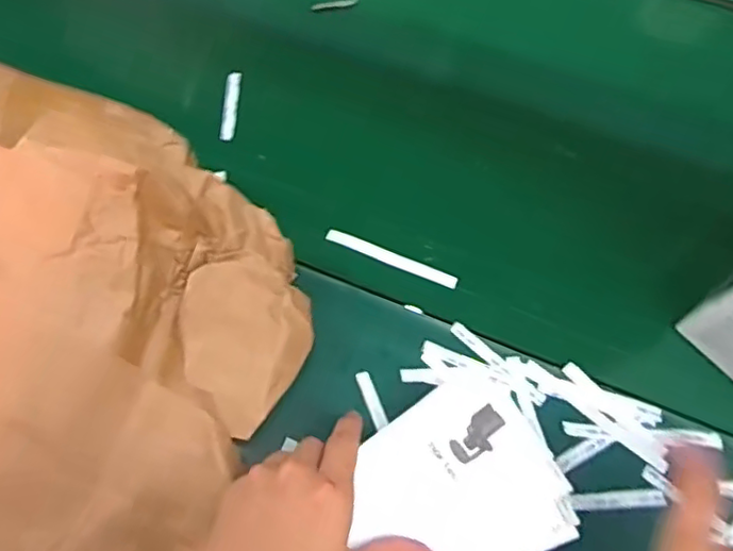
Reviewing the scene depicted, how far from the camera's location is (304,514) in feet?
1.266

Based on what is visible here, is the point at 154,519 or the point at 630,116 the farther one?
the point at 630,116

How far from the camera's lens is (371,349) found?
22.39 inches

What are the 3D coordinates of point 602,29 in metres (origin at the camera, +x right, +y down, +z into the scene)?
(0.345, -0.371, 1.009)

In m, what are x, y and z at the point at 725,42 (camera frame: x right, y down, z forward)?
(0.462, -0.312, 0.918)

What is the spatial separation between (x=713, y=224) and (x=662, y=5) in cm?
31.2

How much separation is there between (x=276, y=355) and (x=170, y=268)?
0.353 feet

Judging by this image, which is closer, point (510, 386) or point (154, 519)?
point (154, 519)

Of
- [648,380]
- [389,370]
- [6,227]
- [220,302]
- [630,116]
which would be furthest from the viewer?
[630,116]

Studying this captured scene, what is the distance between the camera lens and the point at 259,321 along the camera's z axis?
0.481 m

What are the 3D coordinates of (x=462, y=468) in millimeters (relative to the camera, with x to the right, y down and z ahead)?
(59, 126, 463)

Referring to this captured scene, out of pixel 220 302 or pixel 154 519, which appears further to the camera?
pixel 220 302

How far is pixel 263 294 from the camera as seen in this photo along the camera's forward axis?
487mm

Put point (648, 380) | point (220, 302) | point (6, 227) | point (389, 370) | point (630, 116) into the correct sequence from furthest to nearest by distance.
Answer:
point (630, 116)
point (648, 380)
point (389, 370)
point (220, 302)
point (6, 227)

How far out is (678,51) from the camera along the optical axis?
0.958 meters

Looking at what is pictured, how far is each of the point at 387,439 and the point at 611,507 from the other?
0.185m

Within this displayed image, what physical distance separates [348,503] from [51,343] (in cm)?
22.4

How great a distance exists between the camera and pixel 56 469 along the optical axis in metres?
0.430

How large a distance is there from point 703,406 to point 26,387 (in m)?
0.528

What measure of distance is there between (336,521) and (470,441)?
4.61 inches

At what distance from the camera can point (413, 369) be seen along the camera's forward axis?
1.827 ft

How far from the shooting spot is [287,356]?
1.569ft

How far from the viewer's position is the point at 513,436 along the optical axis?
477 mm
